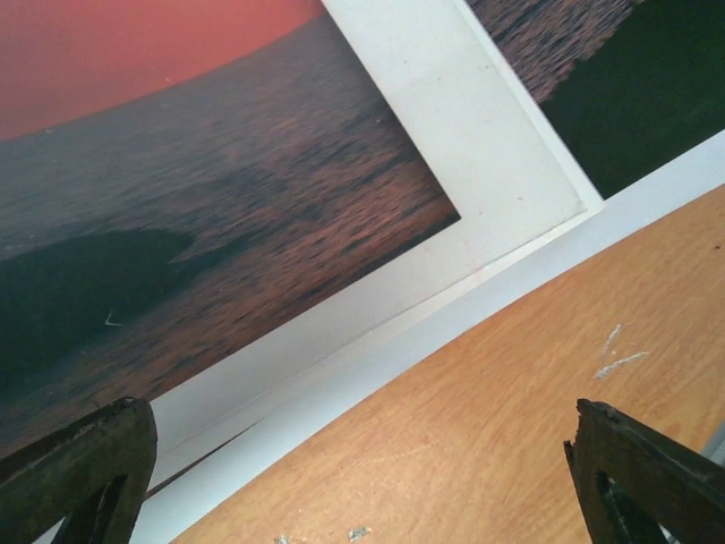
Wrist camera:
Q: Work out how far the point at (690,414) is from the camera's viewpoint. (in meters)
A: 0.257 m
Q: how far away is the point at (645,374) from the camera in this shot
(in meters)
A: 0.251 m
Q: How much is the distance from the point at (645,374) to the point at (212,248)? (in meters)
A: 0.244 m
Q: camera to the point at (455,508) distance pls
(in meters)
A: 0.192 m
